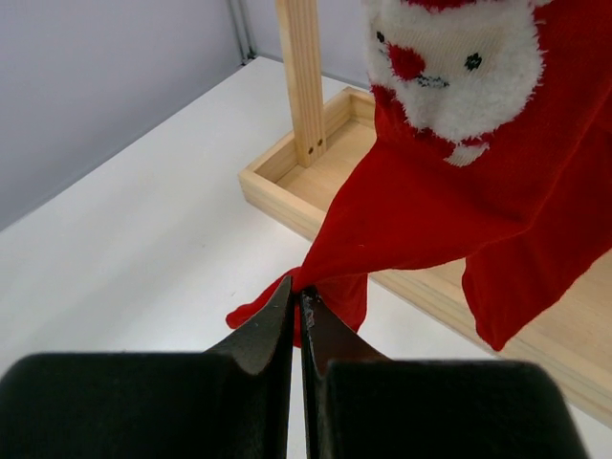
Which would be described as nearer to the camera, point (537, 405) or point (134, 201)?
point (537, 405)

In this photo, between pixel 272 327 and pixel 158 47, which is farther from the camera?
pixel 158 47

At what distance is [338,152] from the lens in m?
0.55

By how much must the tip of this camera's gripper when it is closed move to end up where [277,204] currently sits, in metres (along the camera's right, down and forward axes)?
(-0.030, -0.055, 0.309)

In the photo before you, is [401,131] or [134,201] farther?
[134,201]

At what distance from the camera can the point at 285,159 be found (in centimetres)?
51.7

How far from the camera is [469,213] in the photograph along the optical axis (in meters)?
0.11

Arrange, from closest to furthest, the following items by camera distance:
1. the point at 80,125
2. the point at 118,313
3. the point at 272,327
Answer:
the point at 272,327
the point at 118,313
the point at 80,125

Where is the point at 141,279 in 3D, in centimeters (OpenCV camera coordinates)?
(-20.1, 5.7, 45.4)

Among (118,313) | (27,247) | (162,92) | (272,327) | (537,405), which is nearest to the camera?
(537,405)

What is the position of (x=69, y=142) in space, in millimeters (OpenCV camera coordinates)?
(-394, -151, 617)

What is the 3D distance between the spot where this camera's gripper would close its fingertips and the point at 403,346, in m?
0.26

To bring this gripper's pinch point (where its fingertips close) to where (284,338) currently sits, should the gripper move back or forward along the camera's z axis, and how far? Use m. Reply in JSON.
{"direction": "back", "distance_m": 0.061}

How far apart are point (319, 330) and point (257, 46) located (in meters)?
0.83

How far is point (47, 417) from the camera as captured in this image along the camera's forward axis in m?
0.03

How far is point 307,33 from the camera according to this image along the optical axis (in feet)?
1.33

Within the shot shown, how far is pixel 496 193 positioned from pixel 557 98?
0.097 ft

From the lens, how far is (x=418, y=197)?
0.12 metres

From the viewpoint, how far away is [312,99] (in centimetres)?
47.1

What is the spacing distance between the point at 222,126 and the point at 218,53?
0.24 metres

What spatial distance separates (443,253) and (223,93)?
667 mm

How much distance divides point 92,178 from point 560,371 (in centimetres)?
64.4

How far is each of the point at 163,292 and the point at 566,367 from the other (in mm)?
405

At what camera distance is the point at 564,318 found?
36.6 centimetres

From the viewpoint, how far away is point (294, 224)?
0.46 meters

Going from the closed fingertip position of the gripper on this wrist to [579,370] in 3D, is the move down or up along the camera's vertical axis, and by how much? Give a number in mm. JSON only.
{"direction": "down", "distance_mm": 89}

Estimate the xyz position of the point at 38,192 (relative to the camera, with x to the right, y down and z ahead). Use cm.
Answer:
(-44.3, -6.6, 61.4)
